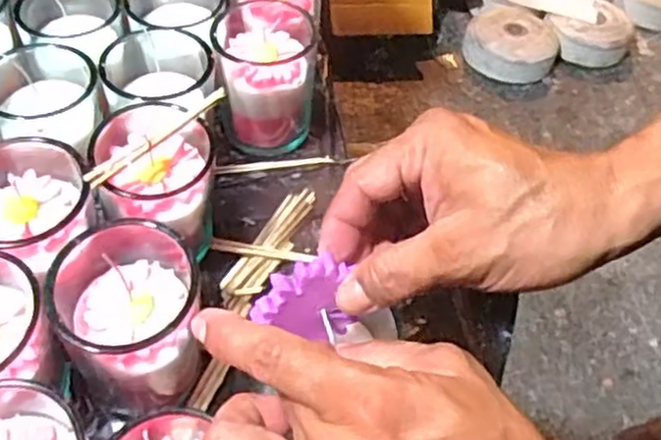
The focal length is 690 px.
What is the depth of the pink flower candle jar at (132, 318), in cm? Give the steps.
Edges: (123, 219), (123, 416)
Real span ≈ 10.7 cm
Span in pixels = 416 - 219 = 197 px
Depth = focal length × real span / span in pixels = 690 × 10.7 / 197 = 37.5 cm
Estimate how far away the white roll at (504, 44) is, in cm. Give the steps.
Edges: (461, 45), (559, 45)
Real span ≈ 24.0 cm
Span in pixels = 559 - 461 = 98 px
Depth = focal length × real span / span in pixels = 690 × 24.0 / 98 = 169.0 cm
